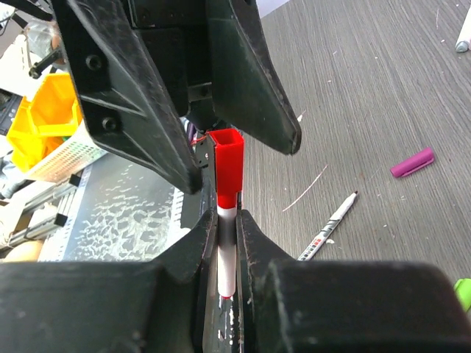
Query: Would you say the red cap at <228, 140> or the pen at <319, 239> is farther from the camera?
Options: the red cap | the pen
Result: the pen
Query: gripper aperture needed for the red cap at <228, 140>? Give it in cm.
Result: 1.1 cm
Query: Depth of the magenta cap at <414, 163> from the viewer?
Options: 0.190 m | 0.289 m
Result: 0.289 m
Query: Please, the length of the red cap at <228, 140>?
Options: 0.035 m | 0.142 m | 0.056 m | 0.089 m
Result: 0.035 m
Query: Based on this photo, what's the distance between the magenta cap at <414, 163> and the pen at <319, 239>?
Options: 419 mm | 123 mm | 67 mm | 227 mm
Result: 123 mm
